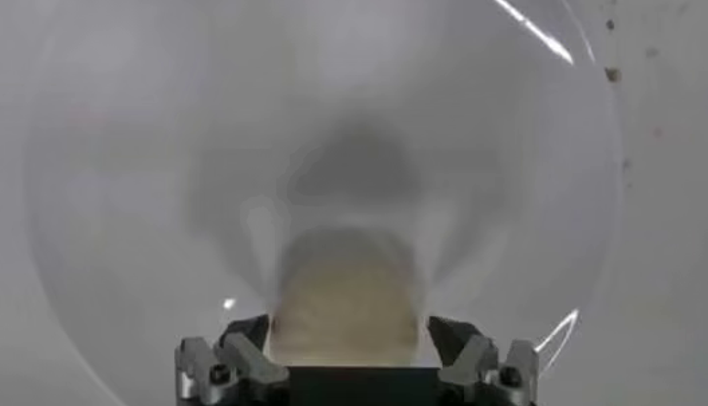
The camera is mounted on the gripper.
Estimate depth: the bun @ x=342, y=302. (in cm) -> It's 26.3 centimetres away.
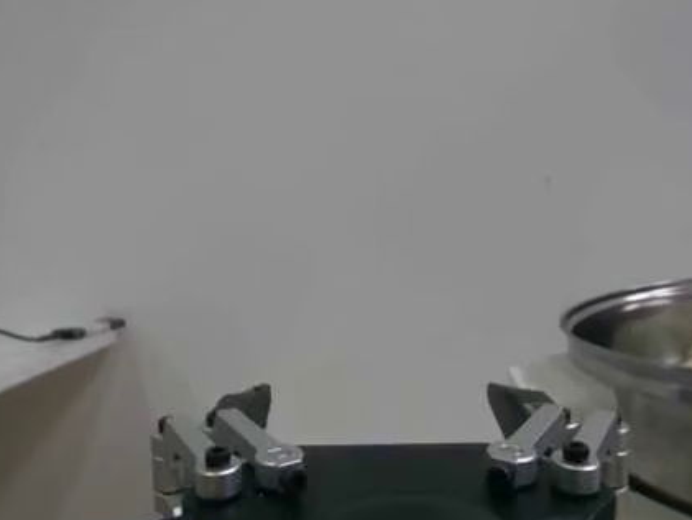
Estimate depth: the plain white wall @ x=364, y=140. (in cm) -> It's 65.0 centimetres away.
